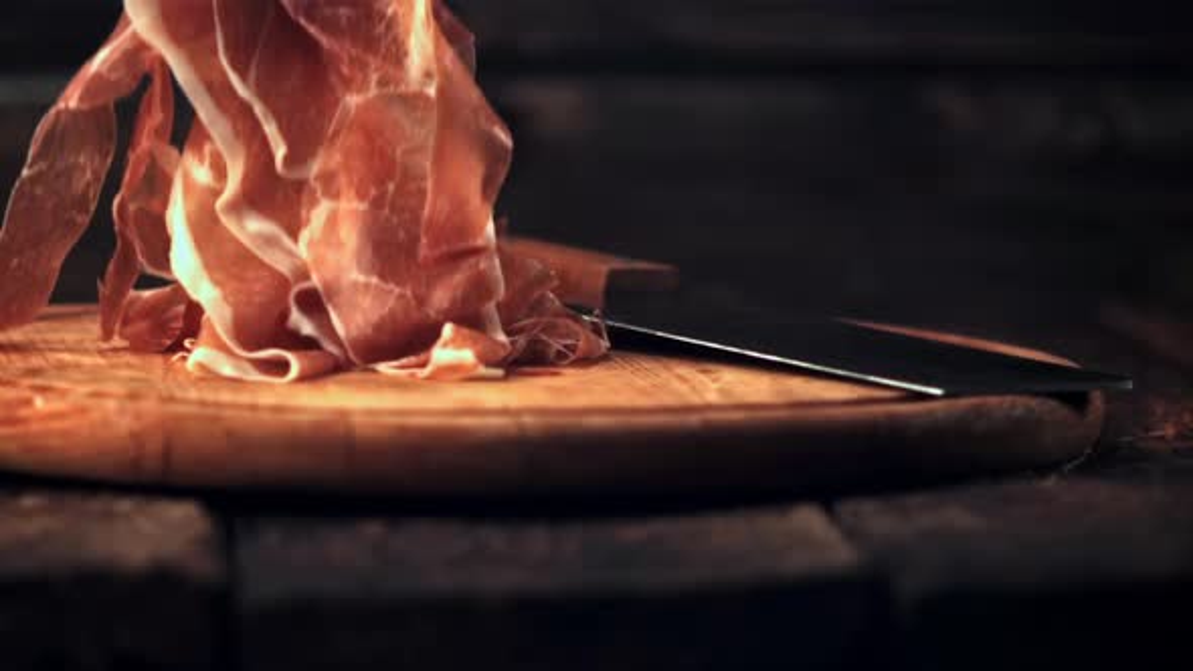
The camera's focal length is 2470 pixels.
Query: Could you estimate how far the cured meat slice at x=142, y=201 is from the camera?
A: 337 mm B: 741 mm
Result: B: 741 mm
Query: The knife at x=781, y=334 from the cured meat slice at x=142, y=201, distance?
A: 403 mm B: 828 mm C: 196 mm
Result: C: 196 mm
Query: Estimate the camera's range to the point at x=197, y=239.
A: 705 mm B: 1144 mm
Result: A: 705 mm
Query: Where along the depth axis is the knife at x=781, y=334, counting from the camera?
A: 743 mm B: 388 mm
Result: A: 743 mm
